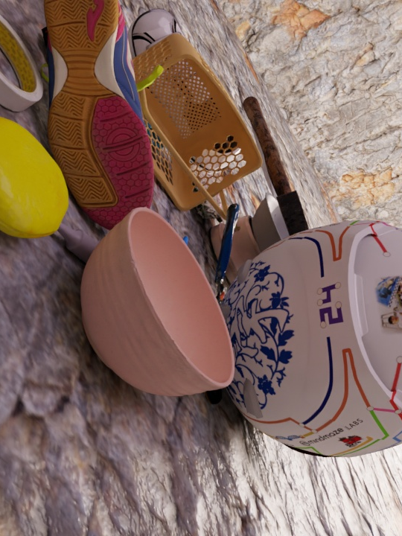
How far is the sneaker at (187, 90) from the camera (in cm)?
95.1
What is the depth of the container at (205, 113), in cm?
80.5
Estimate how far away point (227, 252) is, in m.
0.790
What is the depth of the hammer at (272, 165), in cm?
90.3
